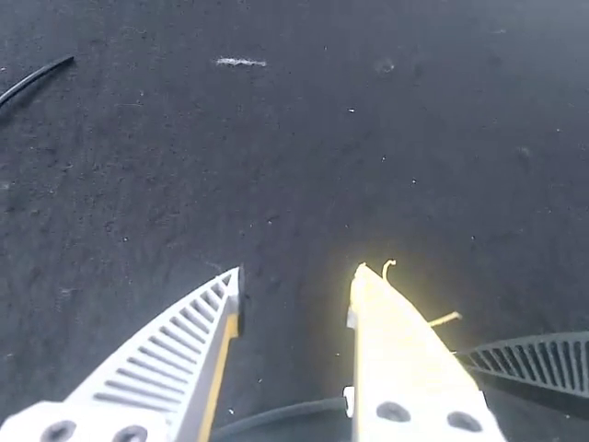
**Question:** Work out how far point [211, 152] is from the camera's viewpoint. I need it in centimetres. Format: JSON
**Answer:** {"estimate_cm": 24.3}

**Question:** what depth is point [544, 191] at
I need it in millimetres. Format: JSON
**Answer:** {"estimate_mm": 260}

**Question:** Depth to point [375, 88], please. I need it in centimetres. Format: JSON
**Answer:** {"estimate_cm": 28.8}

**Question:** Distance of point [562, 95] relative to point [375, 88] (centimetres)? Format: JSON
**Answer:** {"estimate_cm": 14.5}

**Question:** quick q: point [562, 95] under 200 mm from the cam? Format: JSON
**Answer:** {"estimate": false}

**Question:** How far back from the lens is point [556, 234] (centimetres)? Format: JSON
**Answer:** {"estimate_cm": 24.5}

